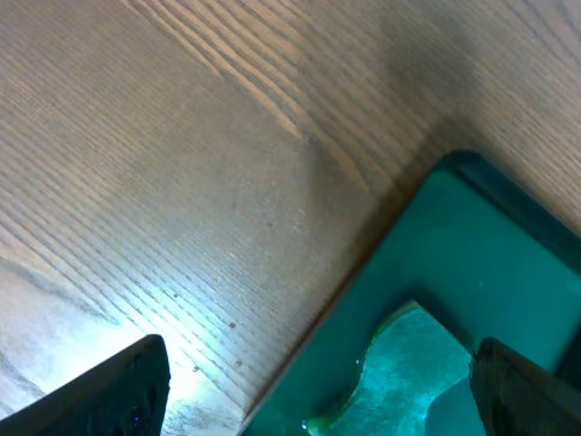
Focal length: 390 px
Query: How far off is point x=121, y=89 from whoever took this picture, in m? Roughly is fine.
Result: 0.29
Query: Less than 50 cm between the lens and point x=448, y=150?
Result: Yep
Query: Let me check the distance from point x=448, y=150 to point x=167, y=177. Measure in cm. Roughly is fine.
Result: 21
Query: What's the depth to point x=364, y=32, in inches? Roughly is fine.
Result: 12
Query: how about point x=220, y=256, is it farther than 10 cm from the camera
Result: Yep
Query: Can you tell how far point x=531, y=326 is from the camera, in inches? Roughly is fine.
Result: 11
